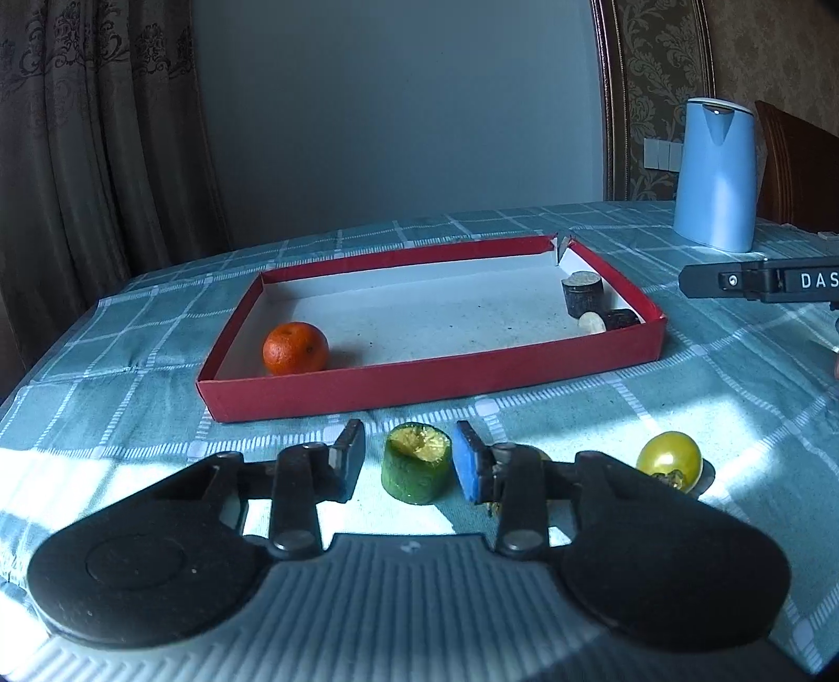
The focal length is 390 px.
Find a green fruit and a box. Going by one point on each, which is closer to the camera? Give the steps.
Green fruit: pixel (418, 450), depth ≈ 16.8 cm
Box: pixel (467, 318), depth ≈ 31.5 cm
Comparison: 16.8 < 31.5
Closer: green fruit
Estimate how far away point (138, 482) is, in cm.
18.1
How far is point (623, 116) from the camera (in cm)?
82.9
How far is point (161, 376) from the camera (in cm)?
27.9
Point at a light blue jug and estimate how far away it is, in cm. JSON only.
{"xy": [718, 176], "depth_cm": 40.2}
